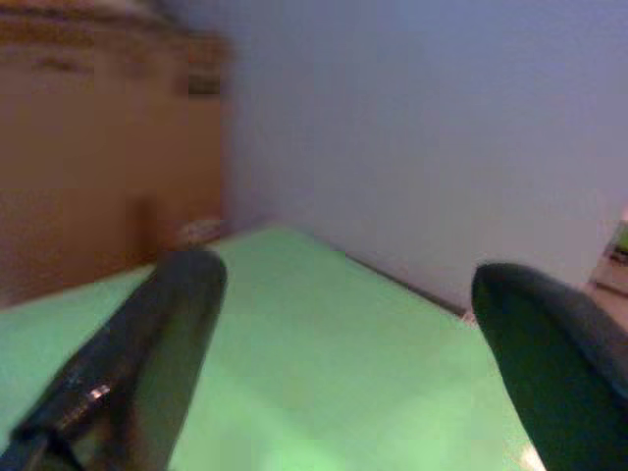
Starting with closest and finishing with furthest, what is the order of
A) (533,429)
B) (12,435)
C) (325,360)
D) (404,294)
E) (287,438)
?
(12,435) < (533,429) < (287,438) < (325,360) < (404,294)

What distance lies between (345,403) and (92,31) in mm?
447

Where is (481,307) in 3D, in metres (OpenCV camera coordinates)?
(0.039, 0.017, 0.094)

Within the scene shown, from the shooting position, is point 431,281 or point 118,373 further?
point 431,281

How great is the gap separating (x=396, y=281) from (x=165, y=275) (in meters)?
0.467

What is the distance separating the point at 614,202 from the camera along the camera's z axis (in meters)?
0.363

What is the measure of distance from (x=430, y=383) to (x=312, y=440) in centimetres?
12.6

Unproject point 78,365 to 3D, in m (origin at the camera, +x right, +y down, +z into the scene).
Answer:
(-0.036, 0.019, 0.058)

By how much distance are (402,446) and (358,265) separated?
0.264 m

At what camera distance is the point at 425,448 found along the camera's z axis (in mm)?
292

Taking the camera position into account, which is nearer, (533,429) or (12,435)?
(12,435)

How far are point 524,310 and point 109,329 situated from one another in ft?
0.246

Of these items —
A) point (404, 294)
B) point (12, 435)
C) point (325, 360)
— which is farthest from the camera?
point (404, 294)

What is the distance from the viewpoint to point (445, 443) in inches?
11.72

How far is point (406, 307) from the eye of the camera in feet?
1.502

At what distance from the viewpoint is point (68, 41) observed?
39.9 centimetres

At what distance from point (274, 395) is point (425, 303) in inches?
8.90

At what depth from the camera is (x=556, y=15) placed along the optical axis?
0.350 meters

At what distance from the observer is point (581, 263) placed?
39.3cm

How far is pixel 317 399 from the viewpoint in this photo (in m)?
0.321

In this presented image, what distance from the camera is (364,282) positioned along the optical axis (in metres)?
0.496

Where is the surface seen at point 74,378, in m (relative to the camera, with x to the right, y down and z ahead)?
(-0.035, 0.020, 0.056)

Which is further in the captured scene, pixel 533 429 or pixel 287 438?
pixel 287 438
